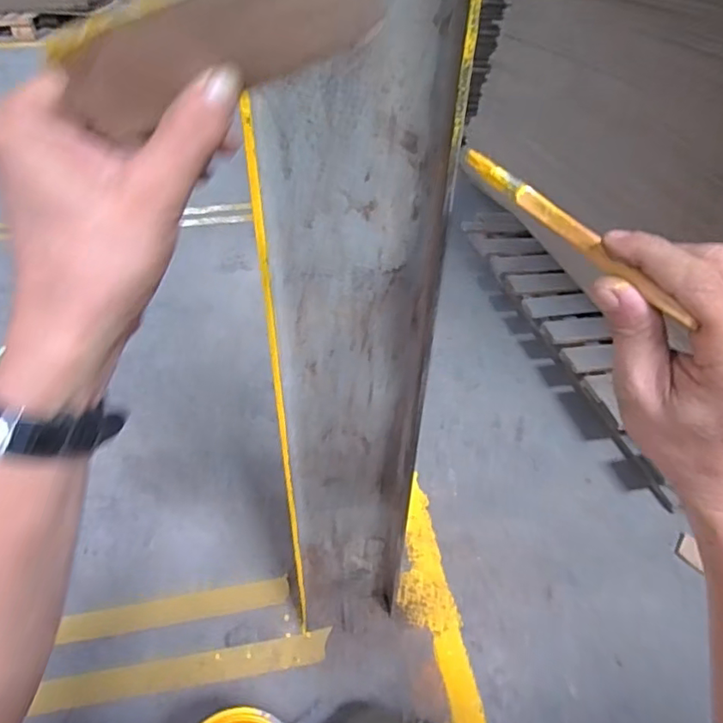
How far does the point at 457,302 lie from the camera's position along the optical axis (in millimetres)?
1608

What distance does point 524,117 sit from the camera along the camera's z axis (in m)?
1.798

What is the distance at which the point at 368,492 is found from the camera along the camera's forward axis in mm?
735

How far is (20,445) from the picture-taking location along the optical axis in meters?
0.213

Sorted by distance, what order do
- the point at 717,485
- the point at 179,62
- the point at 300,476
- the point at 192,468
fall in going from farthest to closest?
1. the point at 192,468
2. the point at 300,476
3. the point at 717,485
4. the point at 179,62

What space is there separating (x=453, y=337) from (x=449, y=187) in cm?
112.0

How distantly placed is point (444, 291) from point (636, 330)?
139.0 centimetres

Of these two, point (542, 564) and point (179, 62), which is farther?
point (542, 564)

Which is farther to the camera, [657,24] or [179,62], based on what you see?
[657,24]

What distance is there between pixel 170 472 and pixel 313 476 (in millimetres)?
582

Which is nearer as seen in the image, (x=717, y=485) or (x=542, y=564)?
(x=717, y=485)

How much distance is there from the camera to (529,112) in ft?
5.810

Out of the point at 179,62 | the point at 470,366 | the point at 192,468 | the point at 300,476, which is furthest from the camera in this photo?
the point at 470,366

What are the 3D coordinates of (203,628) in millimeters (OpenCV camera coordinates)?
(-272, 453, 922)

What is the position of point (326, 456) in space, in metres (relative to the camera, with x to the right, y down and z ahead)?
(-0.044, 0.115, 0.663)

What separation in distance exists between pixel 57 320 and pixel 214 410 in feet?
3.630

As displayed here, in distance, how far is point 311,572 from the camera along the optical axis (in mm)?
846

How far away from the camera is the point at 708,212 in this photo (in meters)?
1.216

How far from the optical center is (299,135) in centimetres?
40.3

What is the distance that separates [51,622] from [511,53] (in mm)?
2068

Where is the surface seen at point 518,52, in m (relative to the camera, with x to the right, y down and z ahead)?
(0.509, -1.014, 1.799)

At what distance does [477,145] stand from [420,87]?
5.991 ft

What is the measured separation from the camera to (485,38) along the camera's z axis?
2029mm
